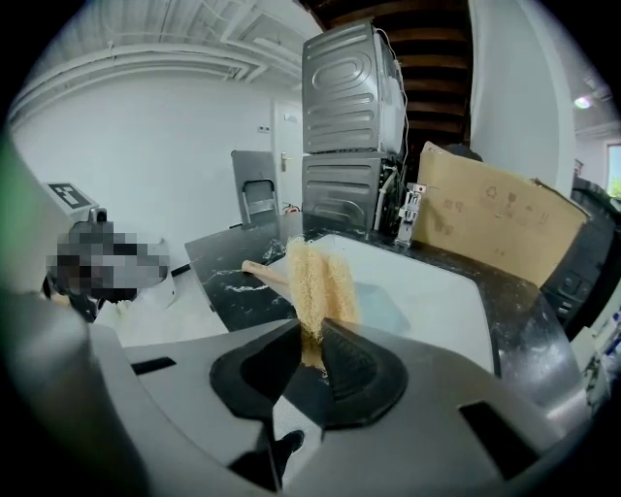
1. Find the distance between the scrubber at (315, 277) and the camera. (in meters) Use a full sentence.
The distance from the camera to the scrubber at (315, 277) is 0.108 meters.
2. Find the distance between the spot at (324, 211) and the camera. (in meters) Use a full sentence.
The distance from the camera to the spot at (324, 211) is 0.915 meters.
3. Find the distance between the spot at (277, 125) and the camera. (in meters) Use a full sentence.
The distance from the camera to the spot at (277, 125) is 2.003 meters.
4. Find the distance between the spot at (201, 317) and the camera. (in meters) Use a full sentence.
The distance from the camera to the spot at (201, 317) is 1.063 meters.
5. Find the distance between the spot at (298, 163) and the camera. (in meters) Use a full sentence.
The distance from the camera to the spot at (298, 163) is 2.574 meters.
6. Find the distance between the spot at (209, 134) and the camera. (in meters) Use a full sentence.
The distance from the camera to the spot at (209, 134) is 1.354 meters.
